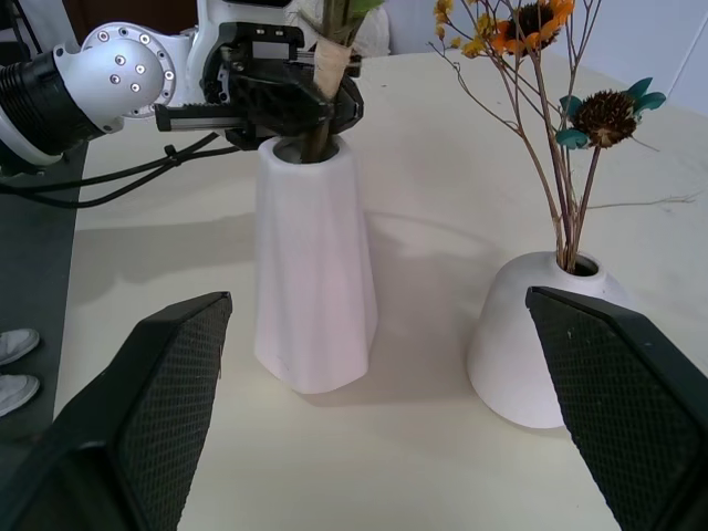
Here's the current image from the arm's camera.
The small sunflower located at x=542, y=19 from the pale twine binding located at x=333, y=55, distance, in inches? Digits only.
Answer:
3.6
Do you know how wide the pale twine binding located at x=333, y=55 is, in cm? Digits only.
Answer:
1.1
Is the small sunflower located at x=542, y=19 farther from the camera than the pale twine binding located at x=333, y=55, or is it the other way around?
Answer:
small sunflower
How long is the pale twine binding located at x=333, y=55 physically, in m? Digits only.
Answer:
0.016
